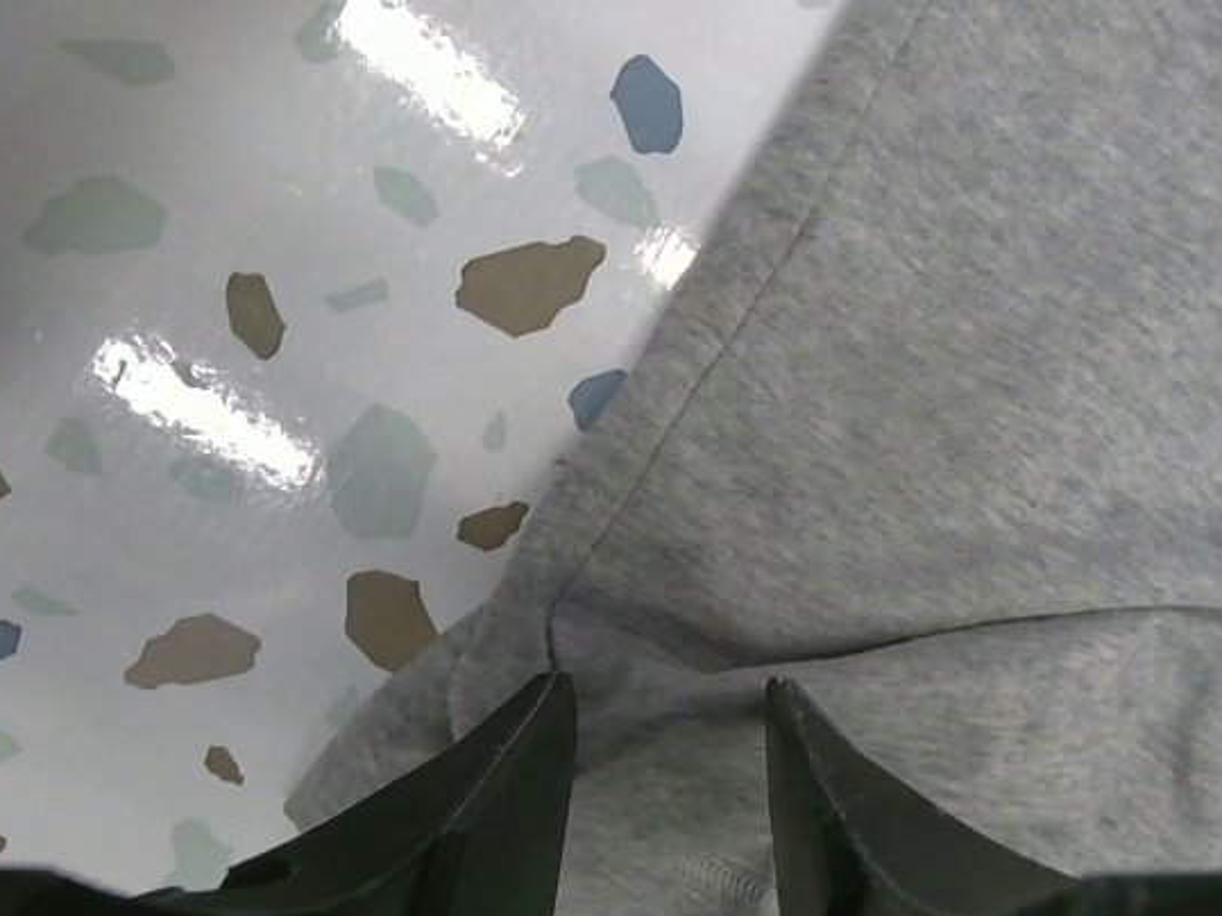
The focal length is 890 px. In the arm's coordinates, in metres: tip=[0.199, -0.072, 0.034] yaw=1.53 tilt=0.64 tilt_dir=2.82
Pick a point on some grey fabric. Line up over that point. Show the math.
Grey fabric: pixel (1014, 431)
Going straight down, the gripper lands at: (648, 656)
Error right in the image ≈ 0.075 m
Error up in the image ≈ 0.041 m
Image right, in the arm's axes = (cos(yaw), sin(yaw)) = (cos(1.53), sin(1.53)) = (0.041, 0.999)
Image up, in the arm's axes = (-sin(yaw), cos(yaw)) = (-0.999, 0.041)
Move = error right * image right + error up * image up = 0.075 * (0.041, 0.999) + 0.041 * (-0.999, 0.041) = (-0.038, 0.077) m
Goal = tip + move = (0.199, -0.072) + (-0.038, 0.077) = (0.161, 0.005) m
Distance to move = sqrt((-0.038)^2 + 0.077^2) = 0.086 m
Lined up already (within 0.02 m)? 0.086 >= 0.02, so no
